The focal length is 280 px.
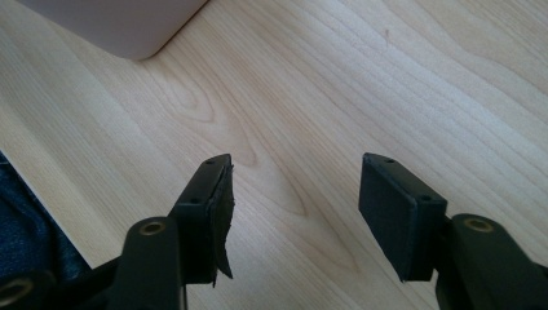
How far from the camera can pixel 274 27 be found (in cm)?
16.3

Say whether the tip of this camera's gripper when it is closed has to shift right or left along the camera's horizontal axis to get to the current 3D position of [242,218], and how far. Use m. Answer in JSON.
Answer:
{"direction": "left", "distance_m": 0.027}

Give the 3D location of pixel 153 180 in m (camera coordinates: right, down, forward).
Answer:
(-0.073, 0.015, 0.170)

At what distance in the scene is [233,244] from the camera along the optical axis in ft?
0.523

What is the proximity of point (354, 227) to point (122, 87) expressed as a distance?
163mm

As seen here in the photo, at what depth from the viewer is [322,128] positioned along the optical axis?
0.156 m

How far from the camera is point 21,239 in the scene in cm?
19.2

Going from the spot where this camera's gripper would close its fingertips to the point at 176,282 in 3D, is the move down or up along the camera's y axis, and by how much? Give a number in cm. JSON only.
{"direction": "down", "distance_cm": 1.7}

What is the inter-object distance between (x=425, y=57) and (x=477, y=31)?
0.029 m

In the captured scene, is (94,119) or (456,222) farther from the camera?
(94,119)

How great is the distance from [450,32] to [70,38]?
0.232 meters

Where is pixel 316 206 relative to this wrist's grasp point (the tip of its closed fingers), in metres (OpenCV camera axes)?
(0.014, 0.021, 0.041)

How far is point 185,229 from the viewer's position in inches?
2.76

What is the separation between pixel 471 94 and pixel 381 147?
53 millimetres

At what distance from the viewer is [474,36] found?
14.6cm

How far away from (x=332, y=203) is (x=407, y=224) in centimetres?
8.1

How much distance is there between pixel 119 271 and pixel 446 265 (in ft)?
0.238

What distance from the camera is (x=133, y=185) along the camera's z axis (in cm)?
17.1

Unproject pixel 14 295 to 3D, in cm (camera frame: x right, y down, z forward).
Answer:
(-4.7, 2.6, 5.1)

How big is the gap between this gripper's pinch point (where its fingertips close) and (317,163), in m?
0.045

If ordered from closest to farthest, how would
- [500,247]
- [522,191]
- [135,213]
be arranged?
[500,247] → [522,191] → [135,213]

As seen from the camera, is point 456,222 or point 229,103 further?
point 229,103

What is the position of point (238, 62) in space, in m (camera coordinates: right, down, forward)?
(-0.021, -0.054, 0.165)

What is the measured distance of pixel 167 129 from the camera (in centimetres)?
17.0

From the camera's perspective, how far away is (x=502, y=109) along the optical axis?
0.142 m

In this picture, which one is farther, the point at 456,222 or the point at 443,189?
the point at 443,189

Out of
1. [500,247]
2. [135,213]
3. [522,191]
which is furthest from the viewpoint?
[135,213]
